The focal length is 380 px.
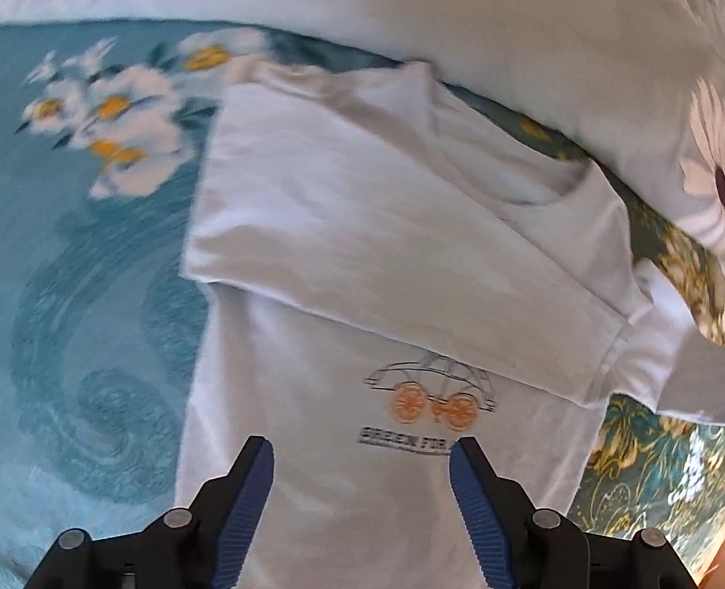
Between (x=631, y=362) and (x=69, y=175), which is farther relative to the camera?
(x=631, y=362)

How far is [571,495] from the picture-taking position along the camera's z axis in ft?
0.901

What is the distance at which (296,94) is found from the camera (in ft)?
0.692

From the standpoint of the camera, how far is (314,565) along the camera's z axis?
0.229 metres

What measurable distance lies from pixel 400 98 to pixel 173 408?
0.248 m

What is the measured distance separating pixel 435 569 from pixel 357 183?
29.6 cm

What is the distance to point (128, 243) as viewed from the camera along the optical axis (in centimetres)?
21.8

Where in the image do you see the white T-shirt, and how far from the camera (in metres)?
[351,303], 0.232 metres

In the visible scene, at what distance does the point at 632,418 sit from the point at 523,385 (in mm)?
158

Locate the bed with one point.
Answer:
[9, 340]

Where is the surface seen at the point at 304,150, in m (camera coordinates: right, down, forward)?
(-0.034, -0.086, 0.215)

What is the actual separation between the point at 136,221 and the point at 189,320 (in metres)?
0.077

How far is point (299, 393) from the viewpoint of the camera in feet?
0.757

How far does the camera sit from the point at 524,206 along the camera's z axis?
246 mm

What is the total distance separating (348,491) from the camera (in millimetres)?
237

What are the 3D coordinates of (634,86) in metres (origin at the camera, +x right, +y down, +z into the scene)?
(0.217, -0.174, 0.217)

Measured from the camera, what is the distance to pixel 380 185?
22.6 centimetres

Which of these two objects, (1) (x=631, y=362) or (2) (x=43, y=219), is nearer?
(2) (x=43, y=219)
